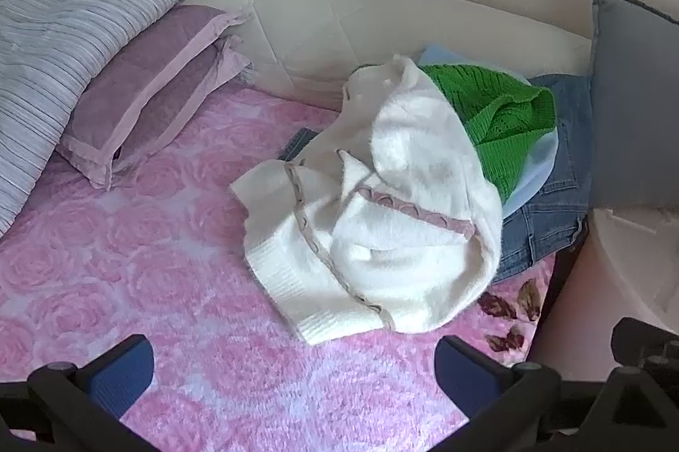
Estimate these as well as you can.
### Suppose a fan blew on the mauve pillow at (109, 108) from the side that faces the centre of the picture. Which way would it get pushed, right or left?
(A) right (B) left
B

### If the robot kept only the left half of the image, would the mauve pillow at (109, 108) still be visible?
(A) no (B) yes
B

